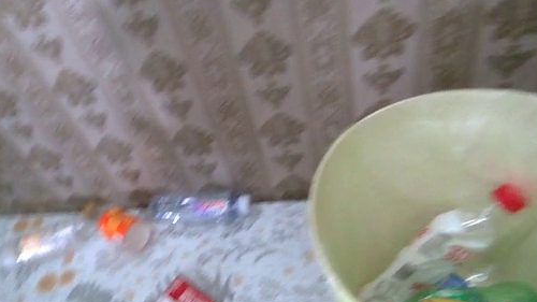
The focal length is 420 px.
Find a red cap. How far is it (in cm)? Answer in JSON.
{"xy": [509, 197], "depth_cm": 42.7}
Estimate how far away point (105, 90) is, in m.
0.615
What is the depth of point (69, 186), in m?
0.808
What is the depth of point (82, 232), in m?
0.803
